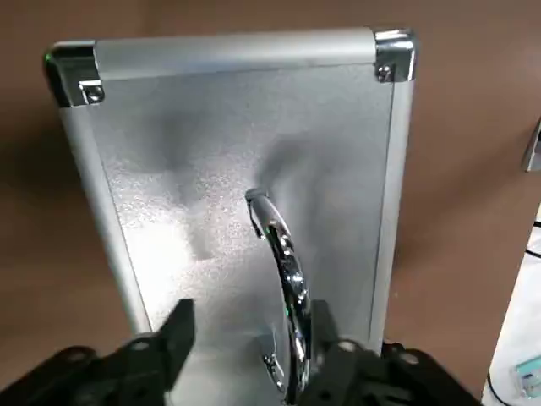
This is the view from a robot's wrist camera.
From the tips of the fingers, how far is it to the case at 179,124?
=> approx. 9.3 centimeters
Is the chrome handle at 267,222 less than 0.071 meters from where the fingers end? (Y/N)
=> Y
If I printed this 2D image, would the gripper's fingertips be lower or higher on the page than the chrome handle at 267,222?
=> lower
